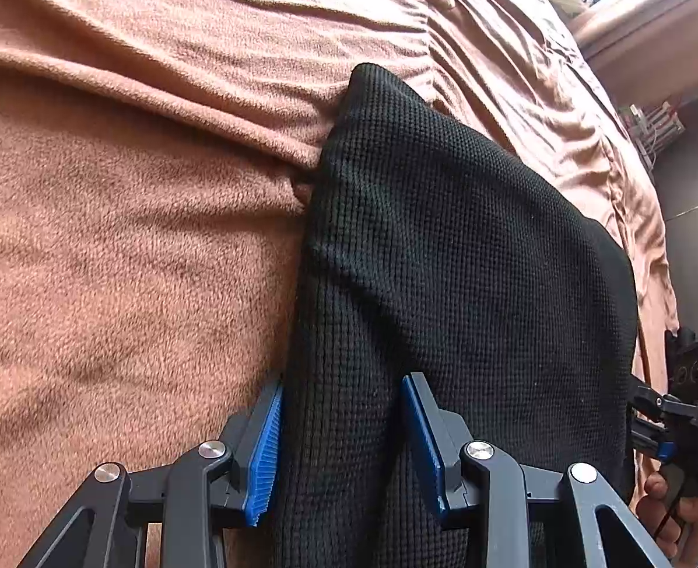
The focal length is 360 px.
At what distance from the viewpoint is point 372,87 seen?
0.476 ft

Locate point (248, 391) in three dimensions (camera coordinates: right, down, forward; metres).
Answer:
(-0.032, 0.035, 0.109)

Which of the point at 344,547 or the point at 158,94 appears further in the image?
the point at 158,94

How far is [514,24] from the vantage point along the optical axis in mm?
361

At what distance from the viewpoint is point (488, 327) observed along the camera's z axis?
13.4 centimetres

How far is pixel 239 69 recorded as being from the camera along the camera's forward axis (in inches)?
5.69

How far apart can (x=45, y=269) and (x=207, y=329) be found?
0.059 m

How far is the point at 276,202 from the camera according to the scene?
0.130 m

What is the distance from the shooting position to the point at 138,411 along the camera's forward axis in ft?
0.289

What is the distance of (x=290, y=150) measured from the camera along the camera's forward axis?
135 mm

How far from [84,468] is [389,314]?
0.353 ft

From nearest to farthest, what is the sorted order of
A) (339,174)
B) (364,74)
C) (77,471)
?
(77,471), (339,174), (364,74)

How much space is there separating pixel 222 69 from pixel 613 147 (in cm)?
64.2

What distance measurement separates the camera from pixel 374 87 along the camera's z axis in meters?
0.145

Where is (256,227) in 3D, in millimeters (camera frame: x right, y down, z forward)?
(-34, -21, 127)

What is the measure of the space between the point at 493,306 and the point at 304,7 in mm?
220

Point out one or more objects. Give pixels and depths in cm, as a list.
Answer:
- bed (76, 244): 9.0 cm
- folded pants (456, 256): 13.6 cm

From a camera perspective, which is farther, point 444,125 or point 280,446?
point 444,125
